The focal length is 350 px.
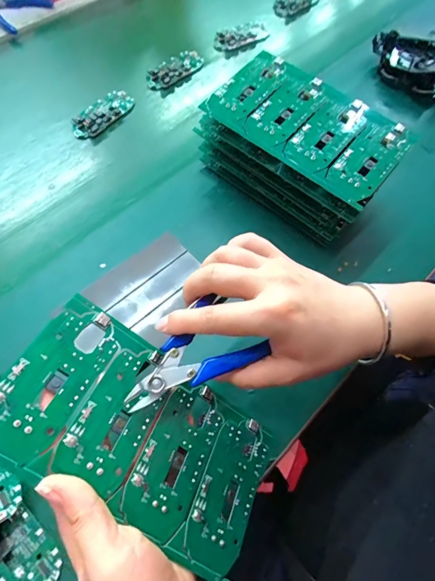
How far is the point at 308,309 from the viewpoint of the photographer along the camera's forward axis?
0.22 m

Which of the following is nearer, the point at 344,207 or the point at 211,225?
the point at 344,207

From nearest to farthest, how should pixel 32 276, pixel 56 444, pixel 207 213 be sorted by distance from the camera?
pixel 56 444, pixel 32 276, pixel 207 213

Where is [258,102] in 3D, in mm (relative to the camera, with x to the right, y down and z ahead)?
(41, -188, 355)

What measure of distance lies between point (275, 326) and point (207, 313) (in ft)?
0.14

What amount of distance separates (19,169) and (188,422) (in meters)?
0.38

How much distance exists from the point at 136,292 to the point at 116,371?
0.424ft

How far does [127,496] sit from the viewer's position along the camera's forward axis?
215mm

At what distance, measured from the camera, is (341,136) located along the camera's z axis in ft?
1.12

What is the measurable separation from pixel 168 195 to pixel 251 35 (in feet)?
1.08

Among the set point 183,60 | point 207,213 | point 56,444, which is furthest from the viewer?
point 183,60

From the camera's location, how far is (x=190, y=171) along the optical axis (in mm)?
438

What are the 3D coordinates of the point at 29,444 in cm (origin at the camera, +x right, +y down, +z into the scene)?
(-10.5, 8.6, 19.8)

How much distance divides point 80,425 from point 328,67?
0.63 m

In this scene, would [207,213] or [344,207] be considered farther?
[207,213]

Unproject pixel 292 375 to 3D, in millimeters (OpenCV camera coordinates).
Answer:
(50, 57, 236)

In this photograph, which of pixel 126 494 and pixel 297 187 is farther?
pixel 297 187

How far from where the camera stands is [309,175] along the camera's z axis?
1.078ft

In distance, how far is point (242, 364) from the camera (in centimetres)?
24.2

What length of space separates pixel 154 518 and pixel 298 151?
0.32 m

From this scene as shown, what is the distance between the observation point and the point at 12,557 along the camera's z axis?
268 millimetres

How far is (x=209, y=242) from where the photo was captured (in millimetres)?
440

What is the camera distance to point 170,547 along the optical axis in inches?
8.51
